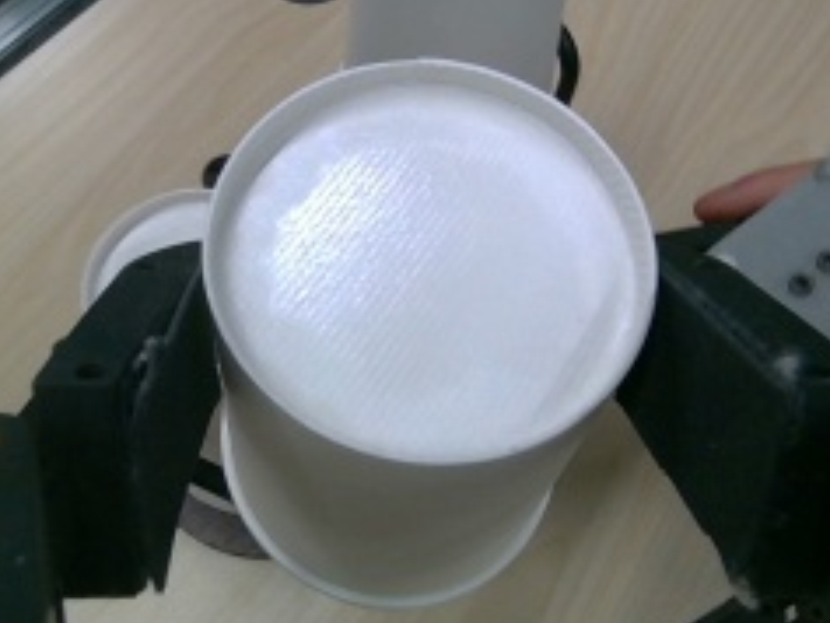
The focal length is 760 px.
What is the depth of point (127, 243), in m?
0.202
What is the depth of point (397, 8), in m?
0.201
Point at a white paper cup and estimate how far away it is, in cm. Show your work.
Pixel: (432, 250)
Edges: (214, 215), (581, 427)
Size in pixels = √((581 - 214)² + (427 - 215)²) = 424 px
Actual size ≈ 4.5 cm
Distance from the camera = focal length · actual size / size in pixels = 760 · 4.5 / 424 = 8.1 cm
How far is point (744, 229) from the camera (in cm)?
16.0
